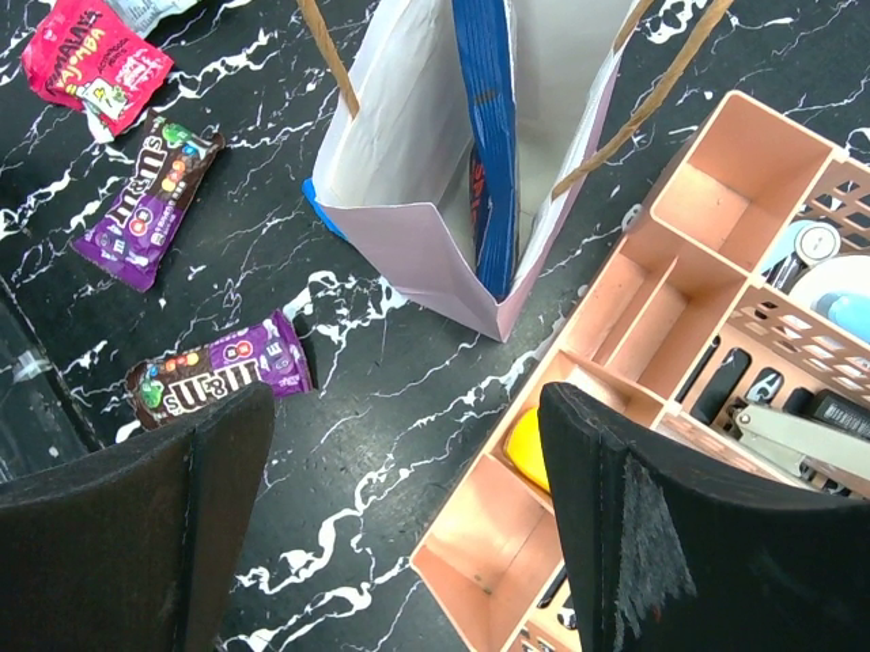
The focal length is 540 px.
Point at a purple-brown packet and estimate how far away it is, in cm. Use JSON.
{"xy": [128, 243], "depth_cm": 38.1}
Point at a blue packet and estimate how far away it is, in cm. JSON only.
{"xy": [484, 44], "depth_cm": 20.8}
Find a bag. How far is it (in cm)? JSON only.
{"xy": [388, 184], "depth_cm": 24.3}
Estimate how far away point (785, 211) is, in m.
0.29
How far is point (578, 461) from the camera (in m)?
0.12
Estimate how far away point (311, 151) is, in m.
0.40
